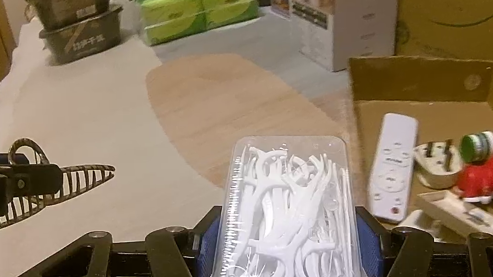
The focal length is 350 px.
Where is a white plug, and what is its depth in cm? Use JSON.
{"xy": [437, 164], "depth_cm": 32.3}
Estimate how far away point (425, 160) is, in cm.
33.0
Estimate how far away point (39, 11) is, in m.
0.59
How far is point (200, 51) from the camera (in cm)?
63.3
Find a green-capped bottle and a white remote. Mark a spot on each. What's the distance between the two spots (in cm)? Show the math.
Green-capped bottle: pixel (479, 144), depth: about 33.2 cm
White remote: pixel (393, 169), depth: about 32.8 cm
Offset across the image: about 10.4 cm
Depth offset = 33.2 - 32.8 = 0.4 cm
Distance = sqrt(offset across the image^2 + depth offset^2) = sqrt(10.4^2 + 0.4^2) = 10.4 cm
